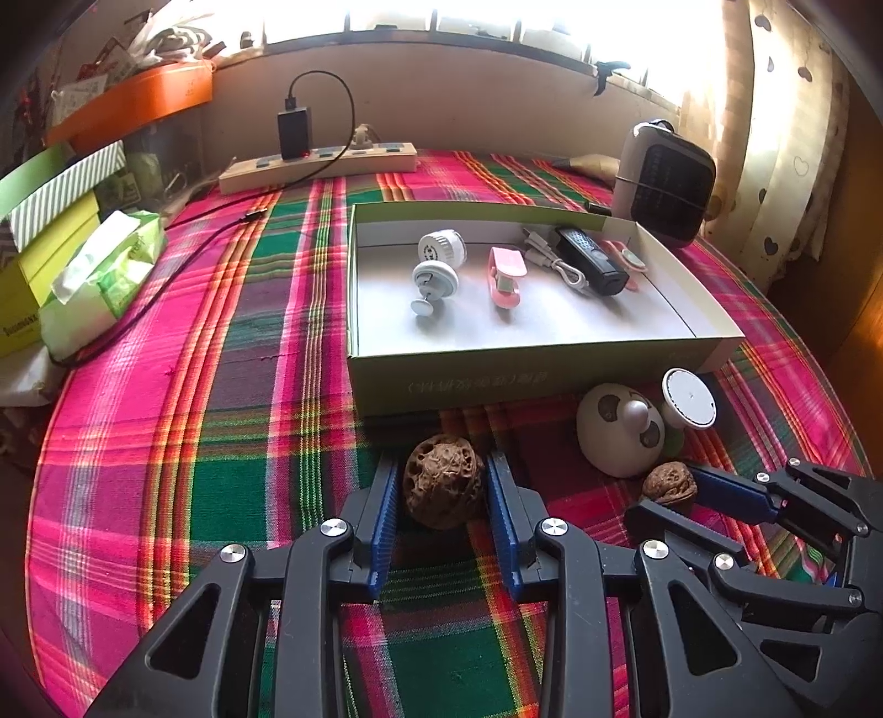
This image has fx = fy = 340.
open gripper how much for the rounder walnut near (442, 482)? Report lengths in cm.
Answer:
2.7 cm
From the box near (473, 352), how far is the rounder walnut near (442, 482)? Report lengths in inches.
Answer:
1.8 in
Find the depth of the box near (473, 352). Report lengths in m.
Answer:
0.120 m
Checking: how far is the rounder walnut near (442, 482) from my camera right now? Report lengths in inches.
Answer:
4.0 in
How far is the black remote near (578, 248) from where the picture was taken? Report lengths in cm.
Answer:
21.7 cm
